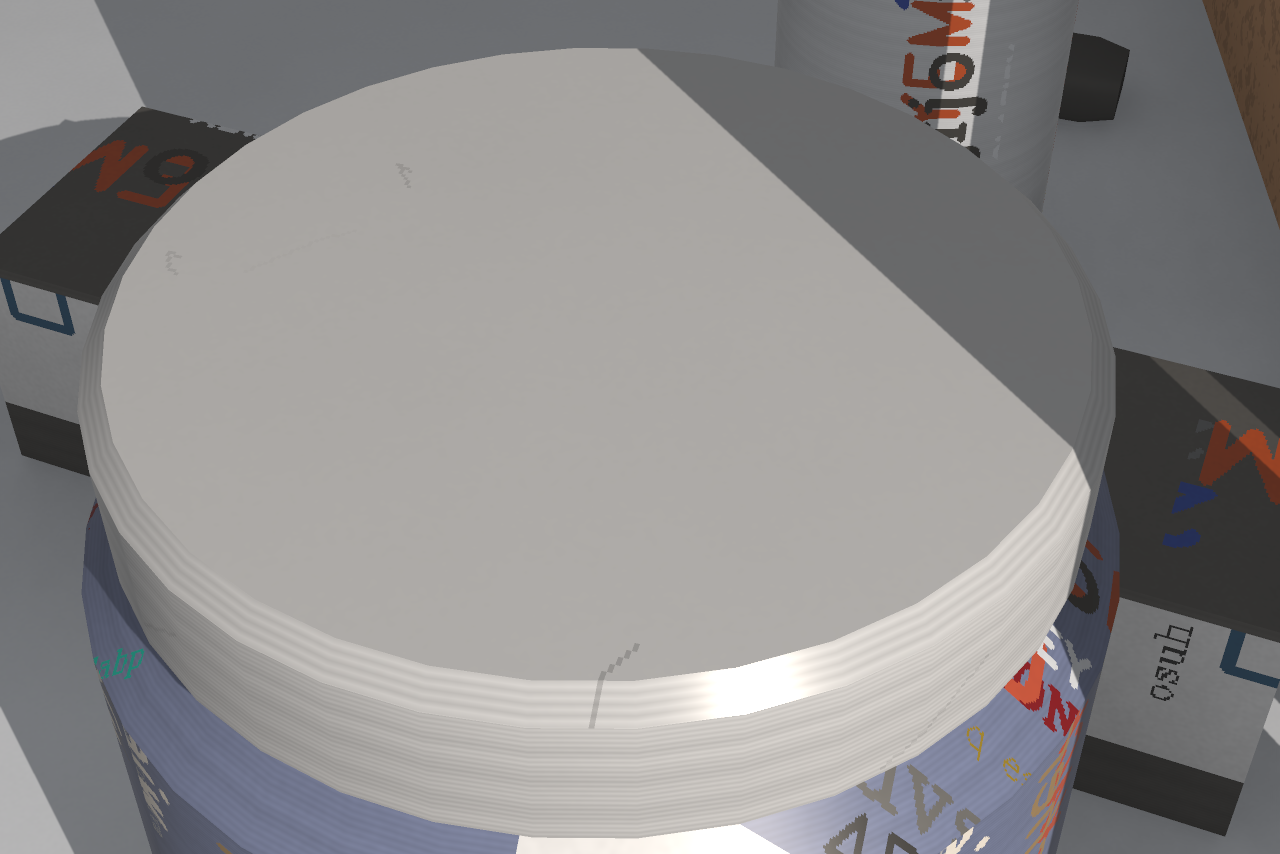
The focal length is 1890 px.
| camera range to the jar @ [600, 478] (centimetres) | 12.5 |
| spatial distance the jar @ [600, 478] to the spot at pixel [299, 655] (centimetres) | 2.3 |
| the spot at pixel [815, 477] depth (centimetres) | 12.5 |
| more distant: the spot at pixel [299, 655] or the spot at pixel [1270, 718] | spot at pixel [1270, 718] |
